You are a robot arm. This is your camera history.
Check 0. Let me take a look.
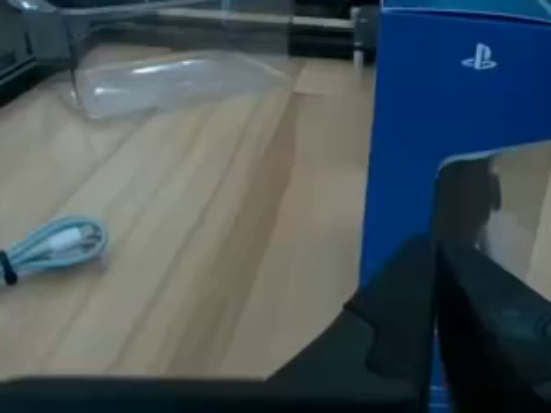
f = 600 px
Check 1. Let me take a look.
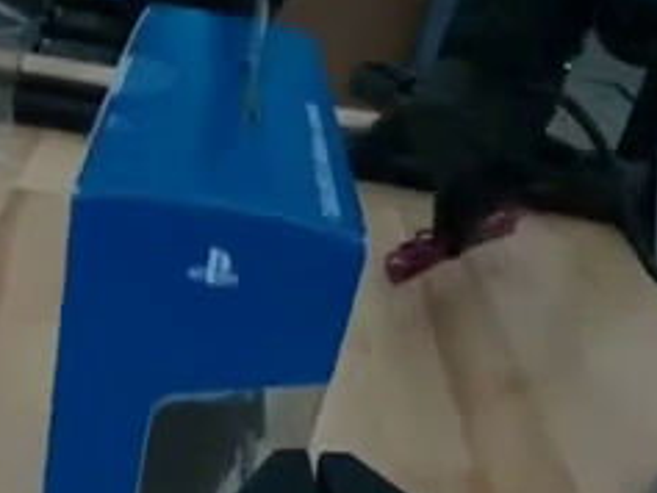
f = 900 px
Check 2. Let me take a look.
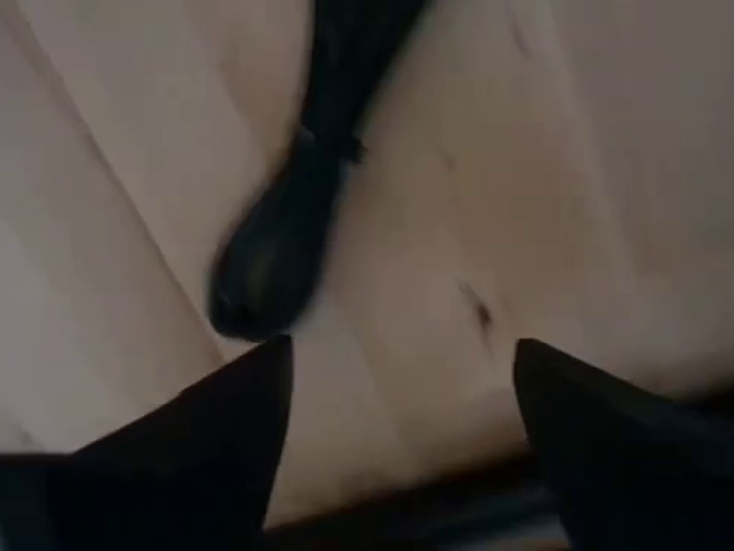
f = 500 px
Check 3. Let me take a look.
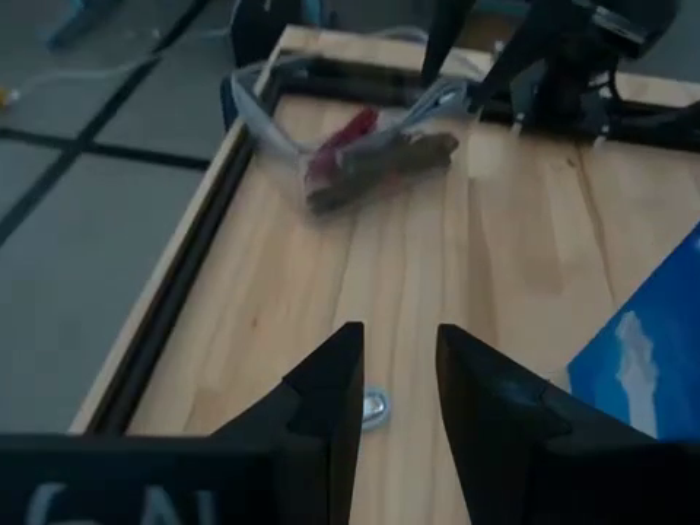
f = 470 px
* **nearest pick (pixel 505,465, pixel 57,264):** pixel 505,465
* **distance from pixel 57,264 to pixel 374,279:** 55.8 inches
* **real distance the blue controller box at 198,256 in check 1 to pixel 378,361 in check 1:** 12.9 inches
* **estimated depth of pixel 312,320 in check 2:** 7.2 inches
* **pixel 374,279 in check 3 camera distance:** 17.6 inches
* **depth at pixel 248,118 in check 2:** 6.4 inches
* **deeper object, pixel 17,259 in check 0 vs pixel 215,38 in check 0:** pixel 215,38 in check 0
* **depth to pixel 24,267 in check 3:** 58.8 inches
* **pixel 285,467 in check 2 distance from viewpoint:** 8.0 inches
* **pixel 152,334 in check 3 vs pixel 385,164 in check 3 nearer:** pixel 152,334 in check 3
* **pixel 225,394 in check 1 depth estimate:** 8.4 inches
